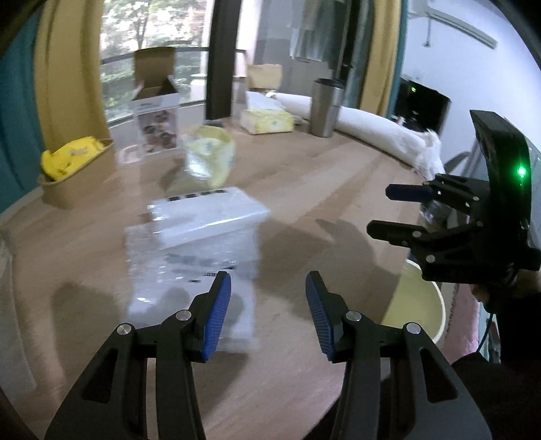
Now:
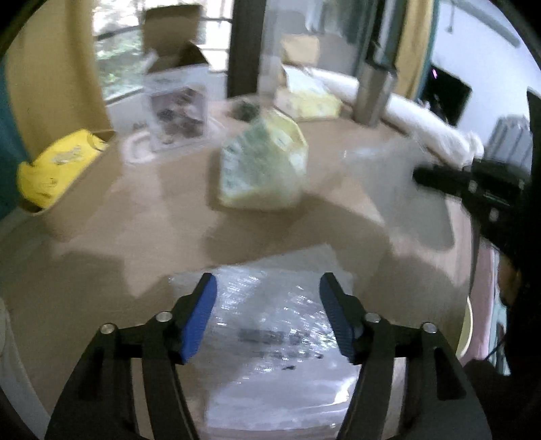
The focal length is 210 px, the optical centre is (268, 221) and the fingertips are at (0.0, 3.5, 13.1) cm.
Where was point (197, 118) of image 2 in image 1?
[171, 132]
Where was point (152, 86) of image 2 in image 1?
[139, 108]
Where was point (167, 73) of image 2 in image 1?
[149, 99]
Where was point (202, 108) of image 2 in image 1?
[175, 125]
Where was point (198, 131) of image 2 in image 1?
[172, 142]
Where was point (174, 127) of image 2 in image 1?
[154, 139]
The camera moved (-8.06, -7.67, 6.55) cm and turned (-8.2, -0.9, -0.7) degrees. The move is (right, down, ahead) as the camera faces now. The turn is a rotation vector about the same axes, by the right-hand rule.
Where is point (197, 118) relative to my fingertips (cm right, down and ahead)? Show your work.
Match in image 1: (171, 132)
Lens distortion: too large to triangulate
Depth by eye ≈ 26.3 cm
Right of the camera ≈ -10.1 cm
Down from the camera ≈ -14.8 cm
From the fingertips = (right, down, depth) - fingertips = (-10.1, -14.8, 26.3) - (0.0, 3.5, 13.1) = (-10.1, -18.3, 13.2) cm
Would closing now pinch that exact spot? no
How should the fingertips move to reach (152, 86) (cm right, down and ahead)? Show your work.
Match in image 1: (139, 108)
Lens distortion: too large to triangulate
Depth by eye ≈ 18.6 cm
Right of the camera ≈ -14.1 cm
Down from the camera ≈ -16.3 cm
From the fingertips = (right, down, depth) - fingertips = (-14.1, -16.3, 18.6) - (0.0, 3.5, 13.1) = (-14.1, -19.8, 5.5) cm
Would closing now pinch that exact spot? no
